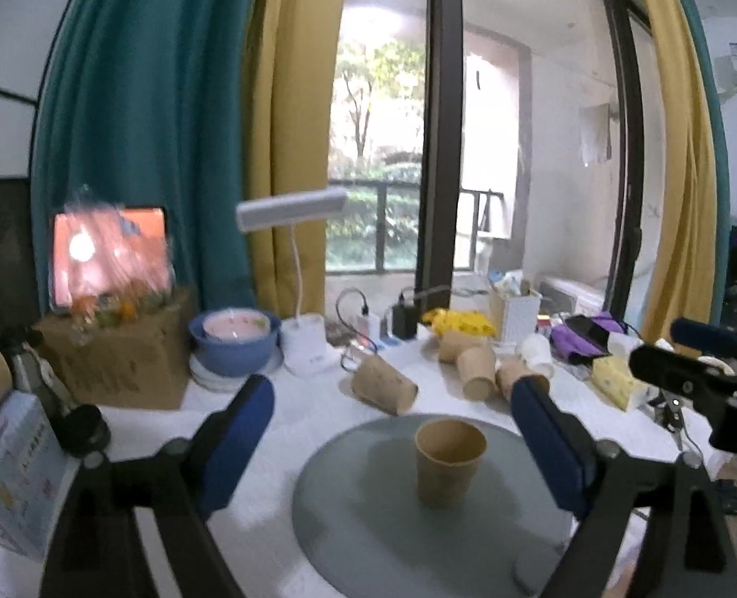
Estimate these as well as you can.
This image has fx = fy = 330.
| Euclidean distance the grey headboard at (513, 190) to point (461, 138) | Can't see any grey headboard |
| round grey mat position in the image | (371, 541) |
